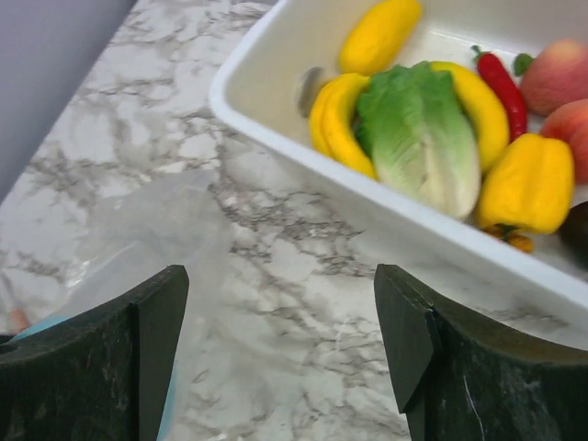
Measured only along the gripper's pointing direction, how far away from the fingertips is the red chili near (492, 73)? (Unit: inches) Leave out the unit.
12.1
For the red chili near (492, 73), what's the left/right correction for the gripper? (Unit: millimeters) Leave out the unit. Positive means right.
216
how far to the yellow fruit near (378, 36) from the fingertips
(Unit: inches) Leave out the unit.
15.6
